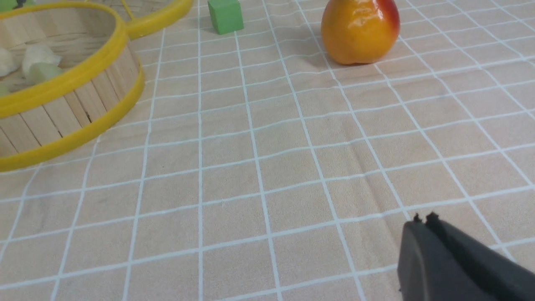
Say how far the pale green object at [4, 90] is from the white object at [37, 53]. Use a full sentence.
From the pale green object at [4, 90] to the white object at [37, 53] it is 0.05 m.
